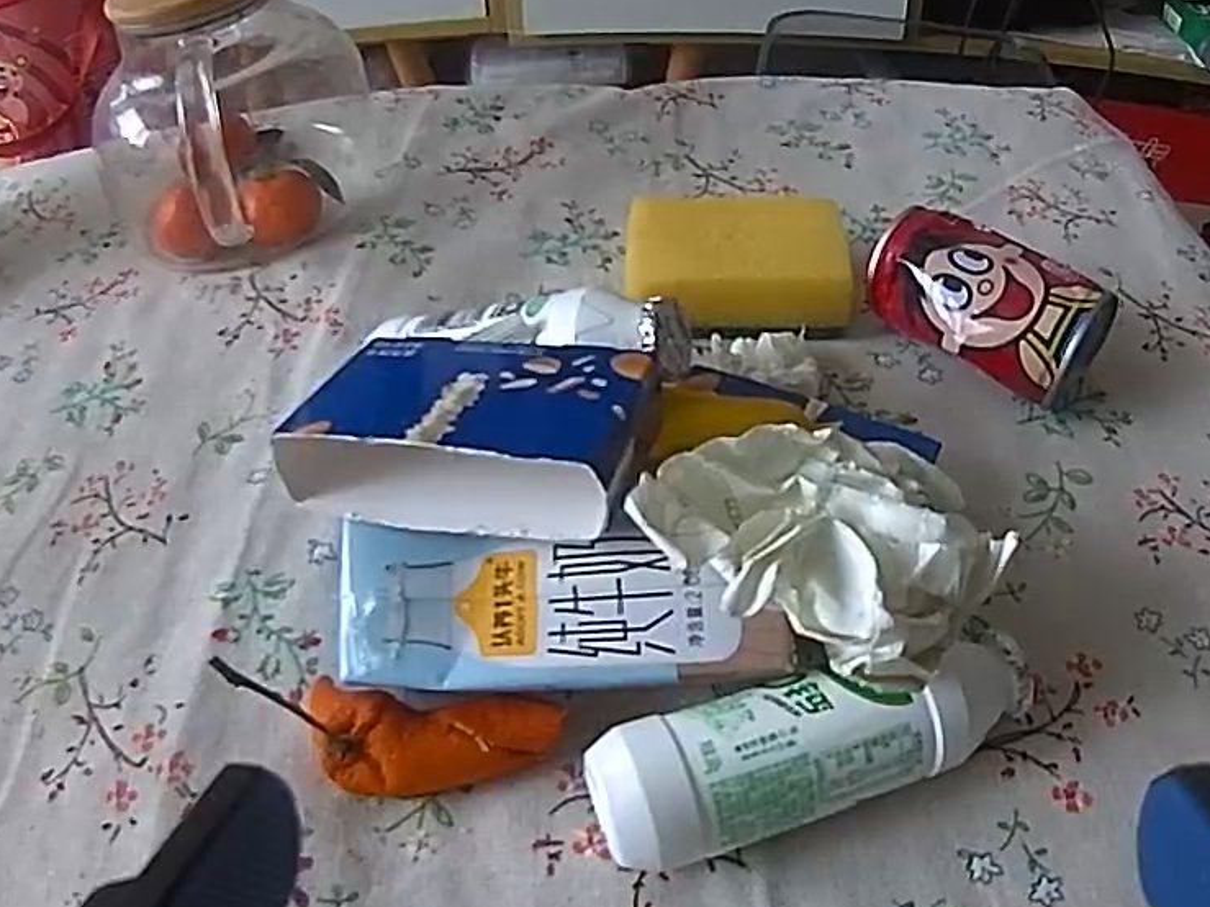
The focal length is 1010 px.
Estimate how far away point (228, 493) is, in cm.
32.1
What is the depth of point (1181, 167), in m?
1.057
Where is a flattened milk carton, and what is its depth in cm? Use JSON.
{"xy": [526, 613], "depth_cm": 25.3}
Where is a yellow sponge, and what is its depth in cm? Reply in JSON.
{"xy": [739, 259], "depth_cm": 37.2}
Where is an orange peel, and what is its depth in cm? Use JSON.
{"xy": [423, 742], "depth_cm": 24.9}
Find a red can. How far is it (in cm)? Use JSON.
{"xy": [989, 302], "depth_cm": 34.3}
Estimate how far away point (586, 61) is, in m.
0.936
